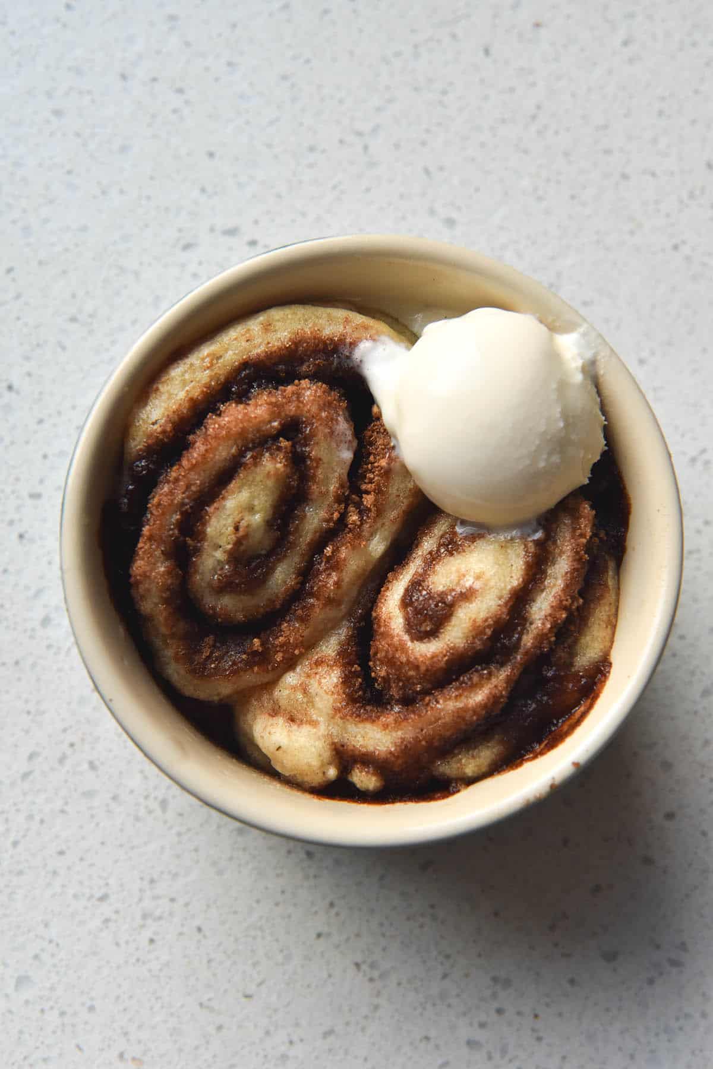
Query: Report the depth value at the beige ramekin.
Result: 0.252 m.
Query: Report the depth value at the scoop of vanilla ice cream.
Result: 0.231 m.
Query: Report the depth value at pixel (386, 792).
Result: 0.245 m.
